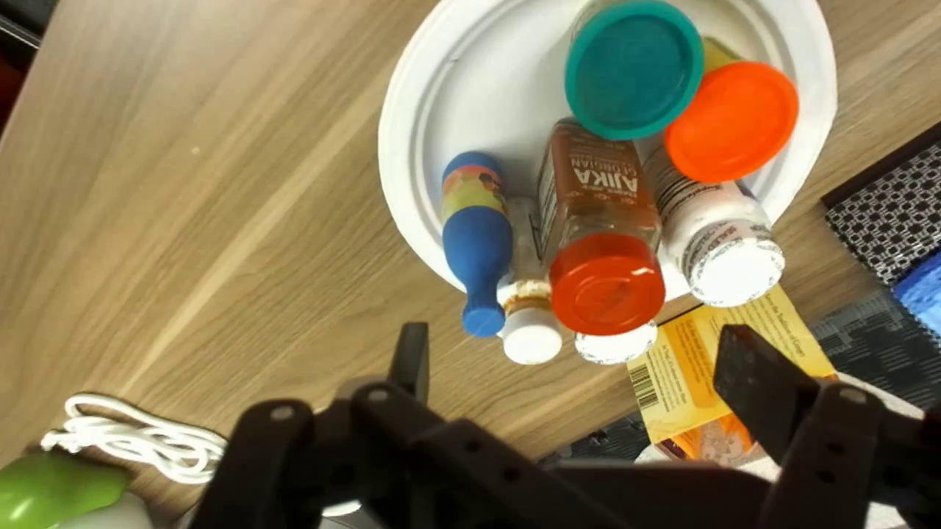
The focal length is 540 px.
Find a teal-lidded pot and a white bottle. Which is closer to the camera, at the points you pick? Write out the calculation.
Teal-lidded pot: at (635, 52), depth: about 19.8 cm
White bottle: at (720, 247), depth: about 22.4 cm
Depths: 19.8 < 22.4
Closer to the camera: teal-lidded pot
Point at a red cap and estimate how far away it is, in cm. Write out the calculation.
Pixel: (609, 292)
Edge pixels: (552, 293), (661, 275)
Size in pixels = sqrt((661 - 552)^2 + (293 - 275)^2) = 110 px
Real size: about 4.1 cm
Depth = focal length * real size / size in pixels = 540 * 4.1 / 110 = 20.1 cm
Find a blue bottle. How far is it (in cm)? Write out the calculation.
Pixel: (478, 232)
Edge pixels: (443, 245), (512, 243)
Size in pixels = sqrt((512 - 443)^2 + (245 - 243)^2) = 69 px
Real size: about 3.1 cm
Depth = focal length * real size / size in pixels = 540 * 3.1 / 69 = 24.3 cm
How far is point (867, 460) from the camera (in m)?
0.088
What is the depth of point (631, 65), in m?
0.202
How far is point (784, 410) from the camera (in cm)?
12.6
